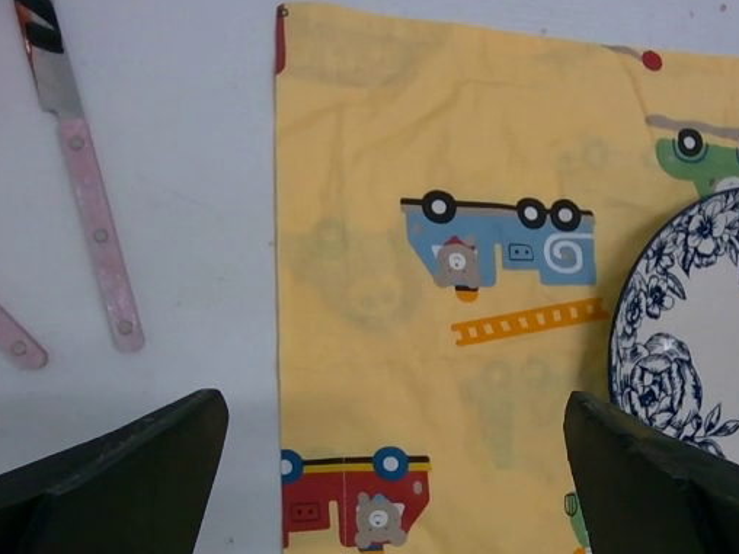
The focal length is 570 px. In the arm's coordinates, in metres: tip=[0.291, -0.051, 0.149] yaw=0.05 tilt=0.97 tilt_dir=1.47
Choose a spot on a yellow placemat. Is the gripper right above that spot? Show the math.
Yellow placemat: at (444, 317)
Spot straight below the gripper: (341, 392)
Offset right in the image ≈ 0.055 m
Offset up in the image ≈ 0.040 m
Image right, in the arm's axes = (cos(yaw), sin(yaw)) = (cos(0.05), sin(0.05)) = (0.999, 0.050)
Image up, in the arm's axes = (-sin(yaw), cos(yaw)) = (-0.050, 0.999)
Move = offset right · image right + offset up · image up = 0.055 · (0.999, 0.050) + 0.040 · (-0.050, 0.999) = (0.053, 0.043) m
New position = tip + move = (0.291, -0.051) + (0.053, 0.043) = (0.344, -0.008) m
Length of the move = √(0.053² + 0.043²) = 0.068 m
Lined up (within 0.02 m)? 0.068 ≥ 0.02, so no
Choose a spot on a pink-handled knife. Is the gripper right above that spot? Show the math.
Pink-handled knife: at (50, 63)
Spot straight below the gripper: (341, 392)
Offset right in the image ≈ -0.142 m
Offset up in the image ≈ 0.159 m
Image right, in the arm's axes = (cos(yaw), sin(yaw)) = (cos(0.05), sin(0.05)) = (0.999, 0.050)
Image up, in the arm's axes = (-sin(yaw), cos(yaw)) = (-0.050, 0.999)
Move = offset right · image right + offset up · image up = -0.142 · (0.999, 0.050) + 0.159 · (-0.050, 0.999) = (-0.150, 0.152) m
New position = tip + move = (0.291, -0.051) + (-0.150, 0.152) = (0.141, 0.101) m
Length of the move = √((-0.150)² + 0.152²) = 0.214 m
Lined up (within 0.02 m)? 0.214 ≥ 0.02, so no
